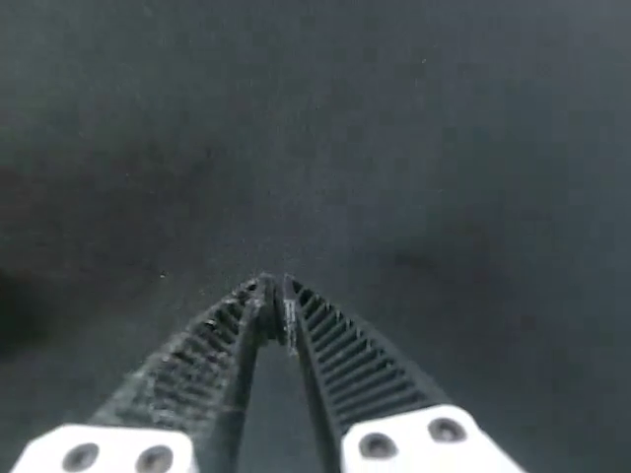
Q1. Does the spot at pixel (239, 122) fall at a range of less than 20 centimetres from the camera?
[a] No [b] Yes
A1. a

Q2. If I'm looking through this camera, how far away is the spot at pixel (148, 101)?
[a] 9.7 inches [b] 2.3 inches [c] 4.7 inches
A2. a

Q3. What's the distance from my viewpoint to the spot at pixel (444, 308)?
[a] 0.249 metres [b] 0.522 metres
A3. a

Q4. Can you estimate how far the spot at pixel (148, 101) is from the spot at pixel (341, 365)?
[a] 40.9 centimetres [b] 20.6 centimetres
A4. b

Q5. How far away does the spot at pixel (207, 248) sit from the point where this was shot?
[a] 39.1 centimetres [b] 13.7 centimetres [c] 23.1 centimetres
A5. c

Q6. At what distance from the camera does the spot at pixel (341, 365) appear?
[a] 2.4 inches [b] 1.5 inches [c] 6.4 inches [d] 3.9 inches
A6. d

